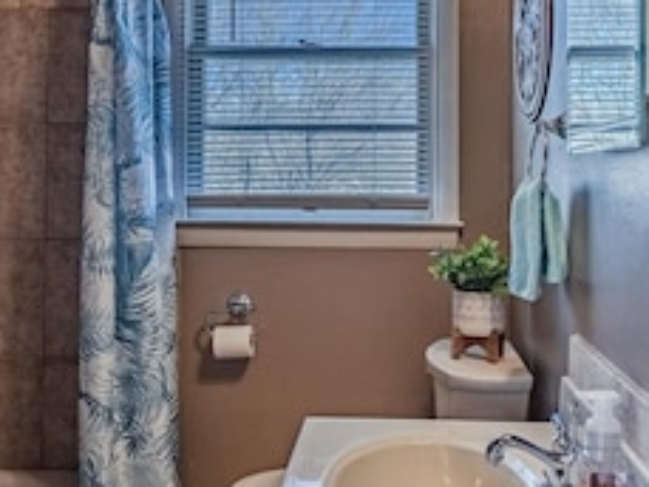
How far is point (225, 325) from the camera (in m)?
2.492
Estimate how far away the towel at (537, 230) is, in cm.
175.7
